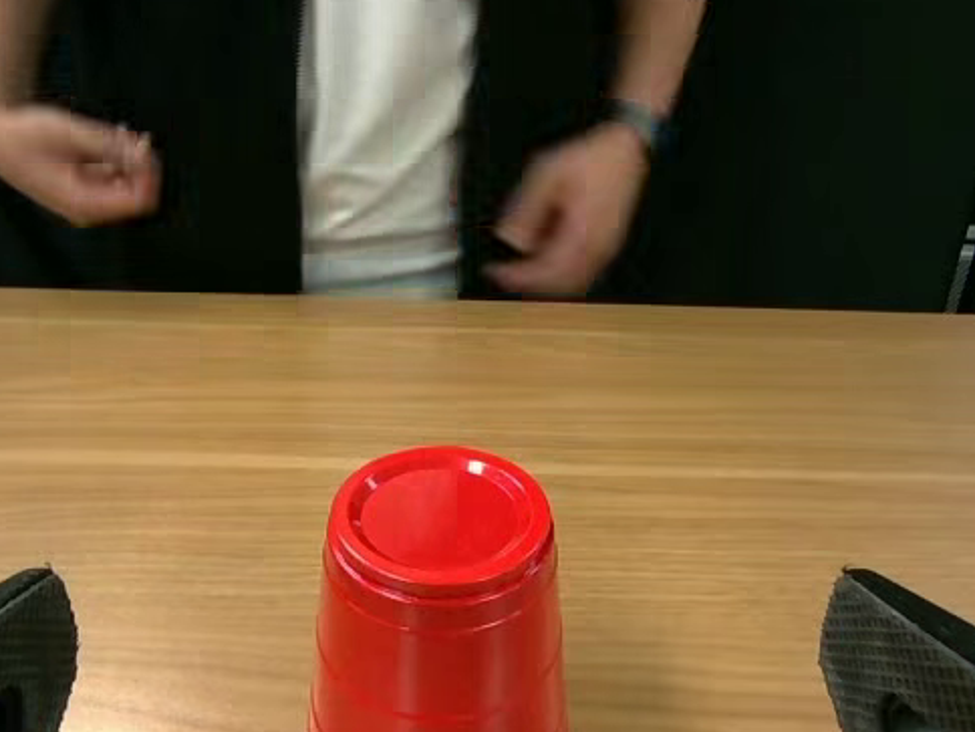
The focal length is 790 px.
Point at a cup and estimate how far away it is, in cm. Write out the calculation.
Position in the image: (438, 702)
Edges: (317, 628), (561, 628)
Size in pixels = 561 - 317 = 244 px
Actual size ≈ 6.8 cm
Distance = focal length · actual size / size in pixels = 790 · 6.8 / 244 = 22.0 cm
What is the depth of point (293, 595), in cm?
34.4
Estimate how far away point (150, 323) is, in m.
0.59
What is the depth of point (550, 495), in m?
0.41
